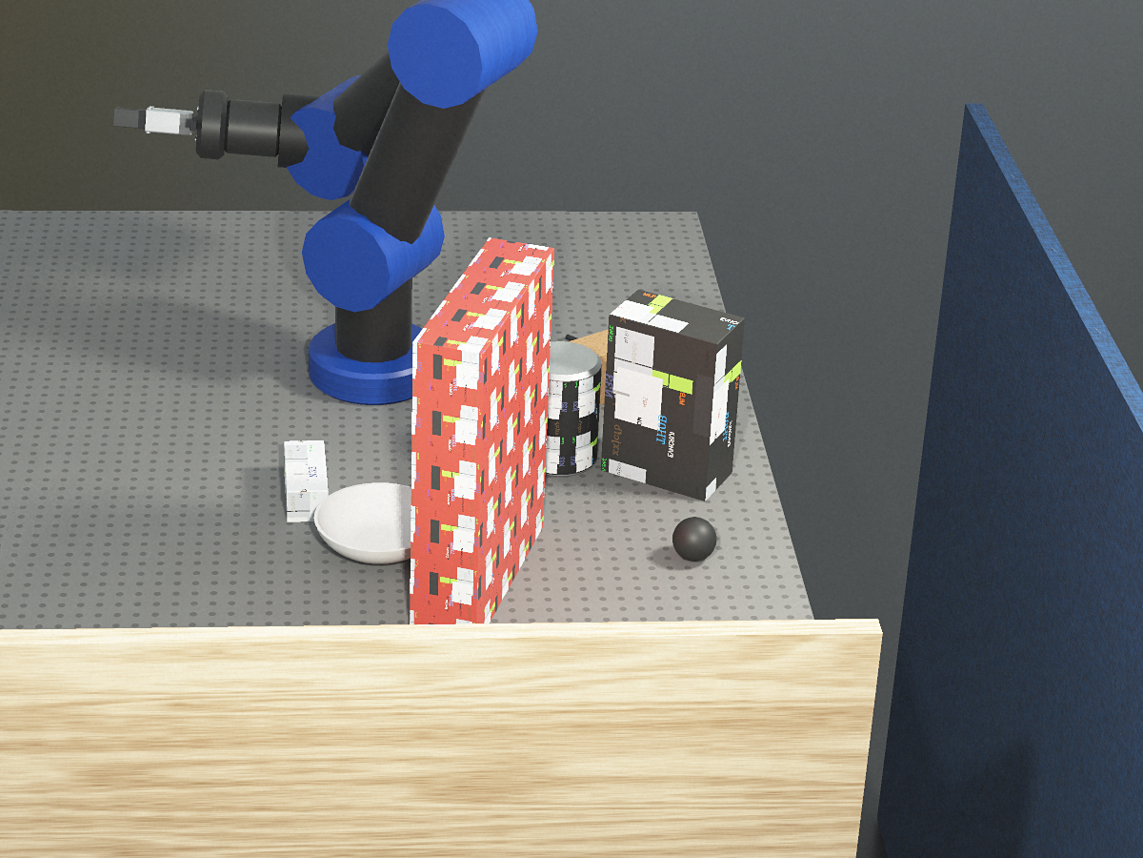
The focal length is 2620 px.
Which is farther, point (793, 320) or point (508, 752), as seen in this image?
point (793, 320)

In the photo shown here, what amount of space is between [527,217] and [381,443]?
53.5 centimetres

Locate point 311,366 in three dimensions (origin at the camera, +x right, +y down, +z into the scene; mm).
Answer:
(-257, -62, 2597)

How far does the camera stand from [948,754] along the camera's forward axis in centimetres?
307.3

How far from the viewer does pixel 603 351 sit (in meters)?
2.574

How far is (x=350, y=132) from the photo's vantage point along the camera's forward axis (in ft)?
8.477

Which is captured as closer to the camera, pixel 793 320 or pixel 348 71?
pixel 793 320

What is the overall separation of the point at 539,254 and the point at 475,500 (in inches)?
9.14

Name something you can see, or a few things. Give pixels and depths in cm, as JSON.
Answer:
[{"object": "ball", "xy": [694, 539], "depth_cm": 233.0}, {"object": "bowl", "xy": [368, 522], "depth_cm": 238.0}]

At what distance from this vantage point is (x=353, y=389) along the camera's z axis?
2.567m

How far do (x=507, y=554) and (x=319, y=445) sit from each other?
26.1 cm

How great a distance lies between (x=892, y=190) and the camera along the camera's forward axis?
523.4 cm

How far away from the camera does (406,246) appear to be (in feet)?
8.270

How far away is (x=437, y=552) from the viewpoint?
218.6 cm

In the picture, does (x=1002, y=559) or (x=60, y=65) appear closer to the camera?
(x=1002, y=559)

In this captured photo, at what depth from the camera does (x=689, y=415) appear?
94.91 inches

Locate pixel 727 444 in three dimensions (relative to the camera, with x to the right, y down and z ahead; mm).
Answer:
(146, 15, 2458)

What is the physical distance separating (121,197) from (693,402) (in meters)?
2.862
